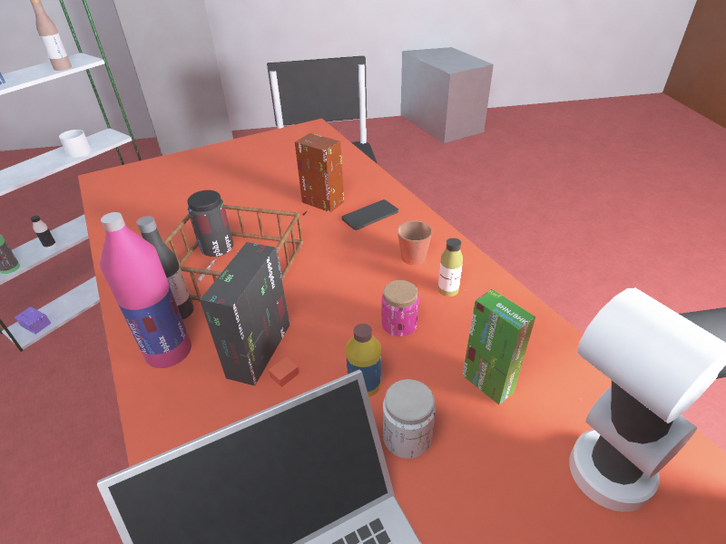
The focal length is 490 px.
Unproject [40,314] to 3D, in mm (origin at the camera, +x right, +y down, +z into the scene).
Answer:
(-1358, 178, 2049)

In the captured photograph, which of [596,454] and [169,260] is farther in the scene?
[169,260]

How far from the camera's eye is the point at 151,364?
3.012 feet

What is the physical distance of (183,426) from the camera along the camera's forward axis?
0.821 meters

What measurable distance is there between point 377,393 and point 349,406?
211mm

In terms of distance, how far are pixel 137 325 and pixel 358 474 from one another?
1.505 feet

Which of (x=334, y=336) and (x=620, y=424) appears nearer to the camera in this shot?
(x=620, y=424)

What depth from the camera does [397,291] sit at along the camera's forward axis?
92.4 cm

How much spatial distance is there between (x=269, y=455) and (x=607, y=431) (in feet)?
1.461

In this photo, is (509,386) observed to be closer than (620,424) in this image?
No

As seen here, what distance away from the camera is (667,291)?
7.071 feet

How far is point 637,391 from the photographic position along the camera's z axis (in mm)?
451

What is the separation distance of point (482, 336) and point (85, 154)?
1801mm

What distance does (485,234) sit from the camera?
251.5 centimetres

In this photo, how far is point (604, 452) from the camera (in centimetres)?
68.4

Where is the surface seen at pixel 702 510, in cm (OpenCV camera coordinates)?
(48.6, 34.1, 69.6)

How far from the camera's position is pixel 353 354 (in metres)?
0.797
